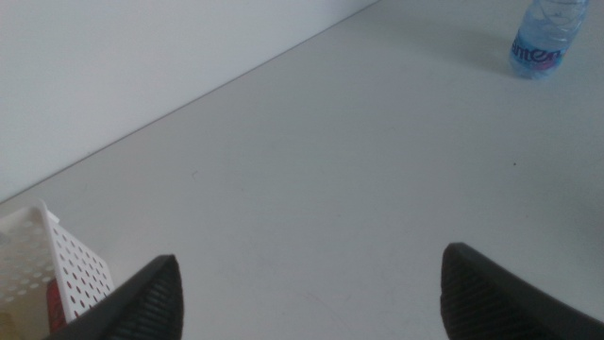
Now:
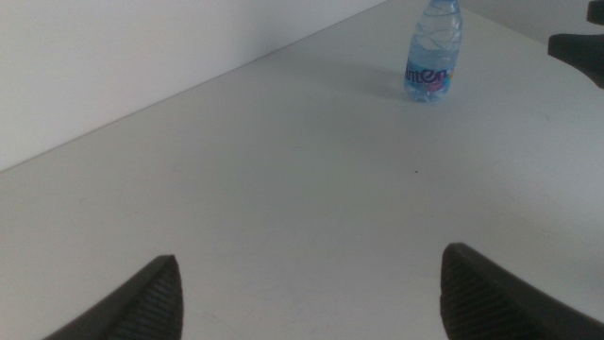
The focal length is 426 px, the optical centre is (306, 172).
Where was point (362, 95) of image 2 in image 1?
[461, 67]
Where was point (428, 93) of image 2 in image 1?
[536, 72]
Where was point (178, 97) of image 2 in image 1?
[270, 62]
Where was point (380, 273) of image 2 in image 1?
hidden
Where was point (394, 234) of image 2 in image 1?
[486, 231]
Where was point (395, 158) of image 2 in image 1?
[493, 145]
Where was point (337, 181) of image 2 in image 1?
[431, 169]
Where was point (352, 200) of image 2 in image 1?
[445, 191]
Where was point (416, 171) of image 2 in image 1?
[514, 162]
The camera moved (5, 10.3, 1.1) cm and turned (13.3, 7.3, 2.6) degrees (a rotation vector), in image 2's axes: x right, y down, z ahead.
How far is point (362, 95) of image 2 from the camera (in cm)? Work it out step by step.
In image 1: (461, 67)
Lens distortion: small
Corrected for the turn = (461, 67) rotated by (-13.3, -7.3, -2.6) degrees = (396, 165)
Disparity in y = 165 - 95 = 70 px
Pixels from centre = 165 - 172 = -7 px
Depth = (focal length * move down - pixels from centre * move ahead) / disparity = (426 * 10.3 - (-7) * 1.1) / 70 = (4387.8 - (-7.7)) / 70 = 4395.5 / 70 = 62.8 cm
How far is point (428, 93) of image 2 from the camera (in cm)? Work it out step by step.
In image 1: (536, 72)
Lens distortion: small
Corrected for the turn = (536, 72) rotated by (-13.3, -7.3, -2.6) degrees = (463, 167)
Disparity in y = 167 - 93 = 74 px
Pixels from centre = 167 - 172 = -5 px
Depth = (focal length * move down - pixels from centre * move ahead) / disparity = (426 * 10.3 - (-5) * 1.1) / 74 = (4387.8 - (-5.5)) / 74 = 4393.3 / 74 = 59.4 cm
